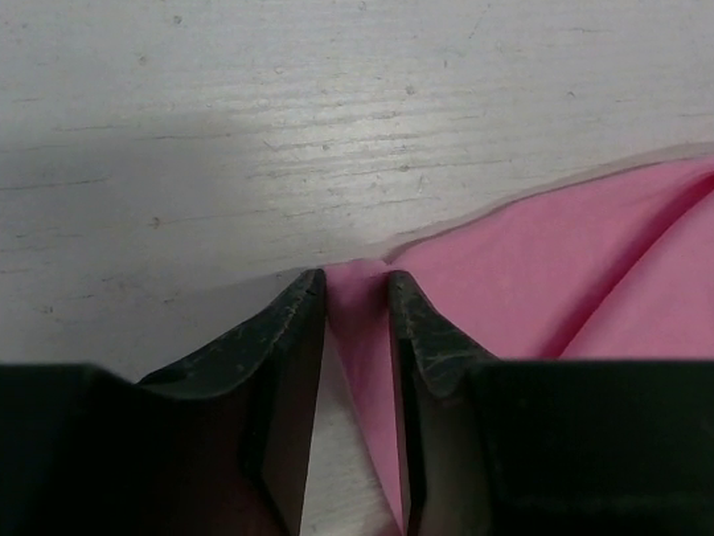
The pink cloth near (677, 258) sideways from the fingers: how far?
109 millimetres to the right.
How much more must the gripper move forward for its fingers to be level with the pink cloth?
Approx. 21 millimetres.
